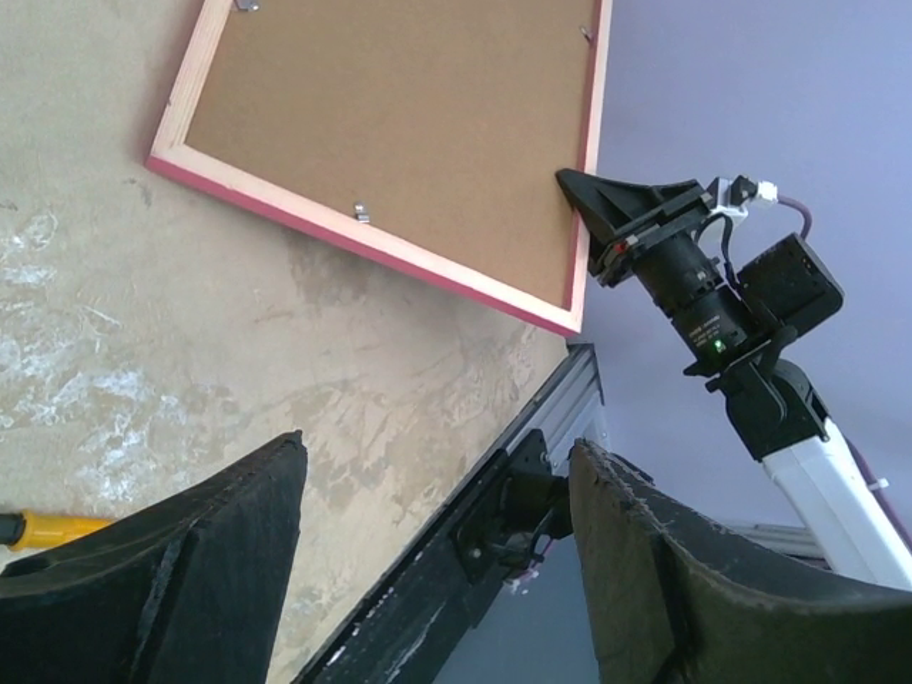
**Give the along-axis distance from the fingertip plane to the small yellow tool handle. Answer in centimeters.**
Roughly 4.9 cm ahead of the tips.

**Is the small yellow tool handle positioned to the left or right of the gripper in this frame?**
Left, that's it.

